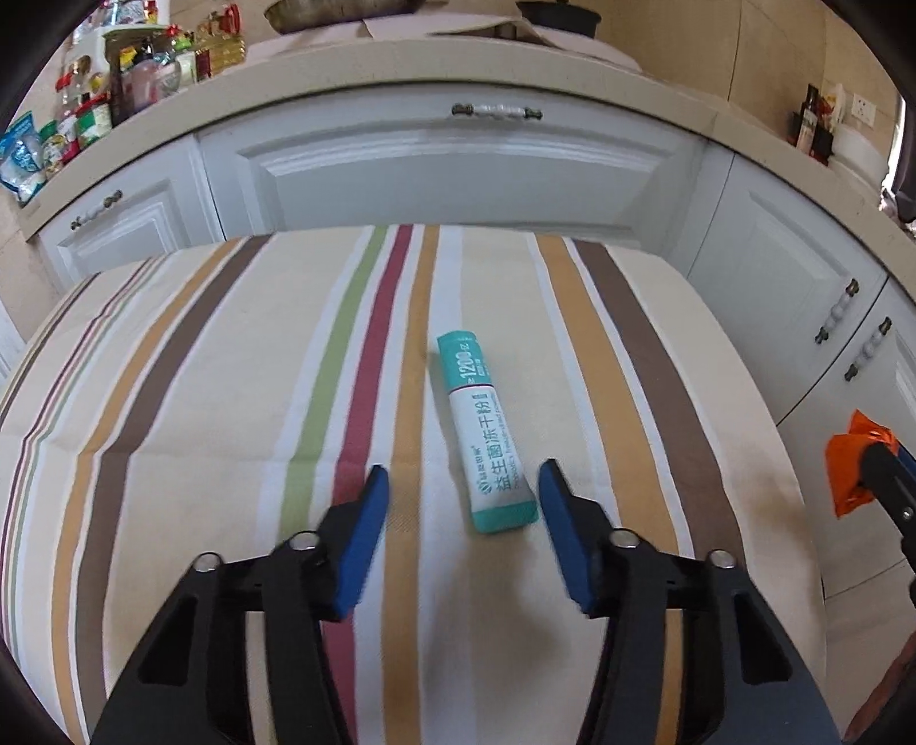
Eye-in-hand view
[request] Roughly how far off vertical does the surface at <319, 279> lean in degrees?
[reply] 90 deg
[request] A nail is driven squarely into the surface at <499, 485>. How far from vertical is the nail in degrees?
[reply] 6 deg
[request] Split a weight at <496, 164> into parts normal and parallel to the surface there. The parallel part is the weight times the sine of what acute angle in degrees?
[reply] 89 deg
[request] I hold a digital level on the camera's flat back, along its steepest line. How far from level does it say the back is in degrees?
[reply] 42 deg
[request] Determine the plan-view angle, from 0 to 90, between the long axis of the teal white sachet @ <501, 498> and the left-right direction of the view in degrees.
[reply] 77 deg
